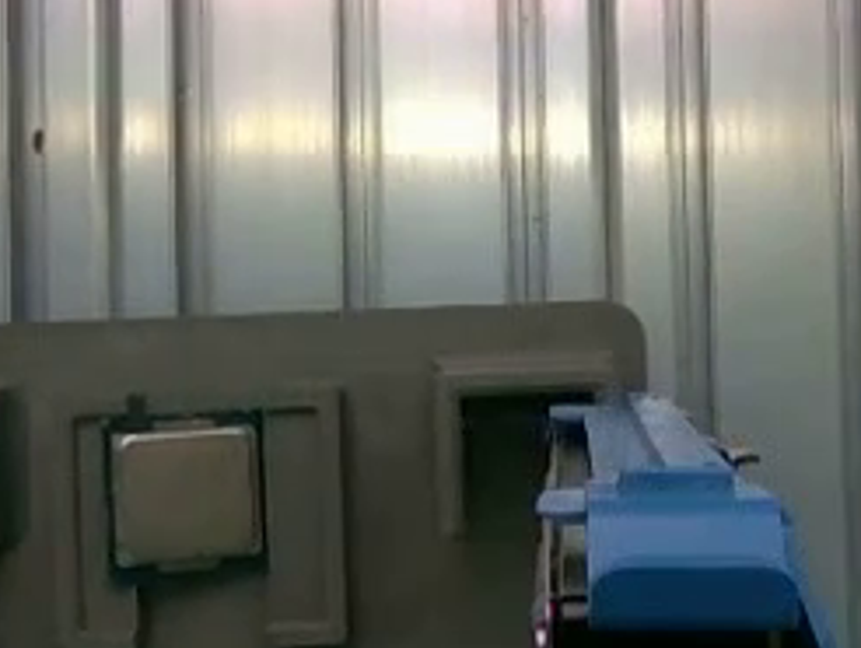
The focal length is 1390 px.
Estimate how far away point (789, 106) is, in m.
0.34
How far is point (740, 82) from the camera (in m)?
0.34
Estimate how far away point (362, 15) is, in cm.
34.0
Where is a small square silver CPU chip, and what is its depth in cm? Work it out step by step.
Position in the image: (183, 478)
Opposite edges: (113, 495), (257, 495)
Apparent span = 257 − 113 = 144 px
True span ≈ 3.2 cm
Distance from the camera = focal length × true span ÷ apparent span = 1390 × 3.2 ÷ 144 = 30.9 cm
